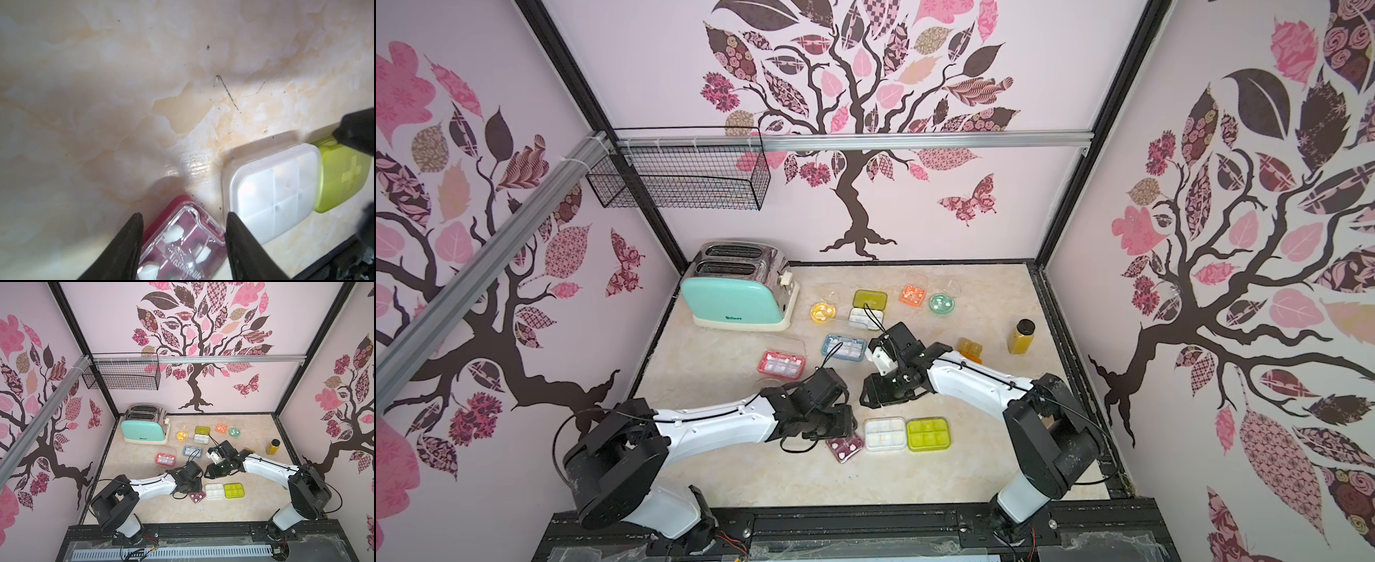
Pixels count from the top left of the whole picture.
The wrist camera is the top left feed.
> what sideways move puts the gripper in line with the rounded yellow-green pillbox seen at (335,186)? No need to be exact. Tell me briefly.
16 cm to the right or so.
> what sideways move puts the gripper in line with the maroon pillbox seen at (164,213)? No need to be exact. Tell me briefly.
1 cm to the left or so.
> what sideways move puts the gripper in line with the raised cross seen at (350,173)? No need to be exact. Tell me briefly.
18 cm to the right or so.
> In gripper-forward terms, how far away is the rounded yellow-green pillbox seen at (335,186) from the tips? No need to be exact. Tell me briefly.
6 cm from the fingertips.
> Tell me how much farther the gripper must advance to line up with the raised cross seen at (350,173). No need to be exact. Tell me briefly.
I'd say 7 cm.
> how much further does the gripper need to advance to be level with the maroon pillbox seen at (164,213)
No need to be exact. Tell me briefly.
That'd be 1 cm.
